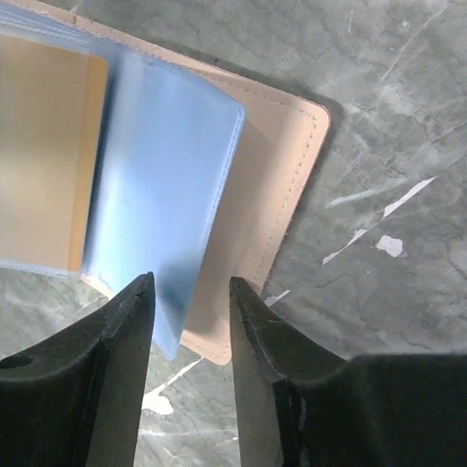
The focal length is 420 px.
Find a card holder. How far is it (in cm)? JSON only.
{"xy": [51, 97], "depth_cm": 14.4}
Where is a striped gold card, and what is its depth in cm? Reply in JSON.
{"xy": [18, 99], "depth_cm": 14.4}
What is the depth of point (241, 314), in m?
0.104
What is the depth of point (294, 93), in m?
0.129
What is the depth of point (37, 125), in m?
0.148
